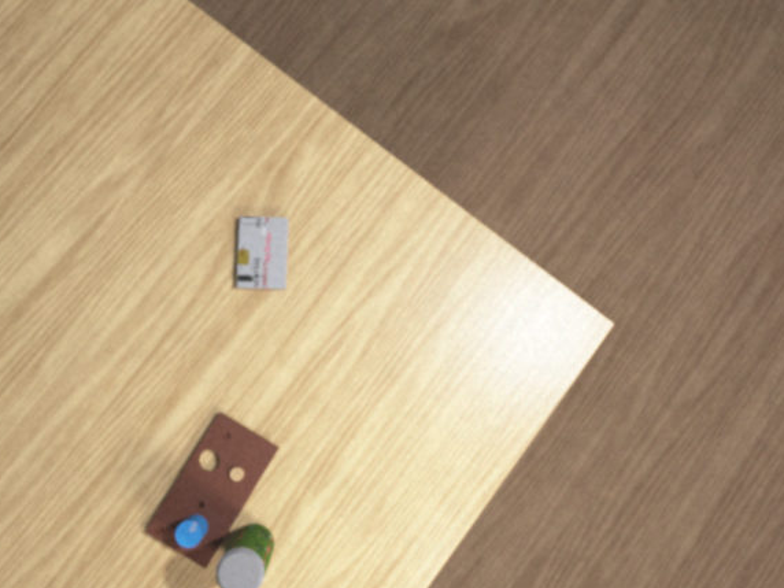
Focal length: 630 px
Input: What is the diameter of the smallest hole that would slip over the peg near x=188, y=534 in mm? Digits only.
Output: 32
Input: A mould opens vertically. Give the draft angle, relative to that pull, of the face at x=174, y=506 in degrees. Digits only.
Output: 90
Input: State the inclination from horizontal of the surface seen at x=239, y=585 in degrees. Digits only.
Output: 0
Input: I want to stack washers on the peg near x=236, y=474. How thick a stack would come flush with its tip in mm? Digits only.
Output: 7
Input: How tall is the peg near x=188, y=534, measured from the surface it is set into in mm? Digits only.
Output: 37
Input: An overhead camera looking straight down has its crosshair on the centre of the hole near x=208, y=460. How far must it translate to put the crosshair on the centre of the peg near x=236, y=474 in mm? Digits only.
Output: 41
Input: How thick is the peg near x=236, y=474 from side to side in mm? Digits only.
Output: 17
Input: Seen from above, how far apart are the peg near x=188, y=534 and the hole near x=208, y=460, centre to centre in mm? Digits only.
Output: 85
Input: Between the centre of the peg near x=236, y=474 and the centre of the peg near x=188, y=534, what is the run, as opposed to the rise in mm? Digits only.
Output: 85
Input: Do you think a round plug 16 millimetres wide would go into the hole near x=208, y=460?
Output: Yes
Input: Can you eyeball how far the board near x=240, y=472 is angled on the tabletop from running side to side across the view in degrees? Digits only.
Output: 59
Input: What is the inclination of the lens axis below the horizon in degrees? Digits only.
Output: 80
